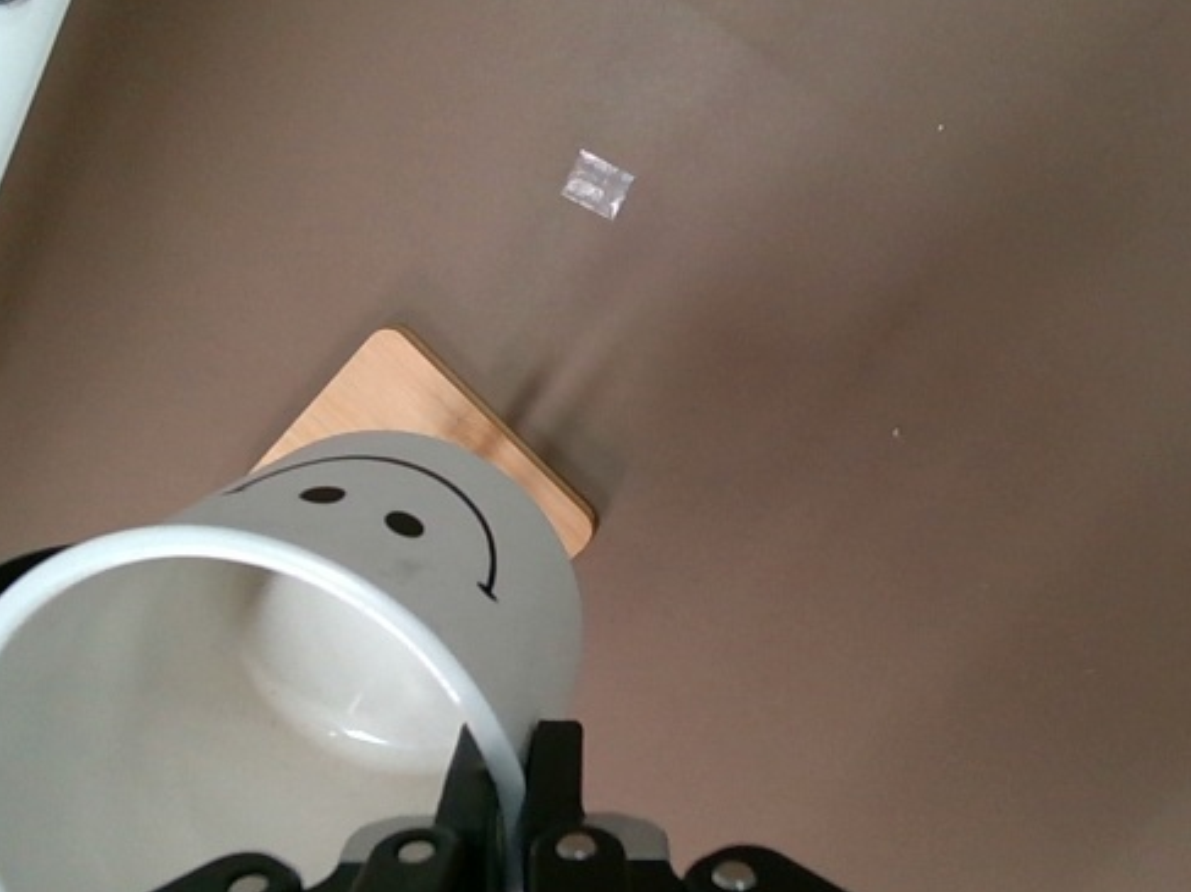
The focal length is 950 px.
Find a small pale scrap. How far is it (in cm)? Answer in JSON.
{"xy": [600, 186], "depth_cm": 46.7}
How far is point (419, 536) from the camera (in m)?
0.17
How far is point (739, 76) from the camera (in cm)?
44.2
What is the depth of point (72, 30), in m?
0.49
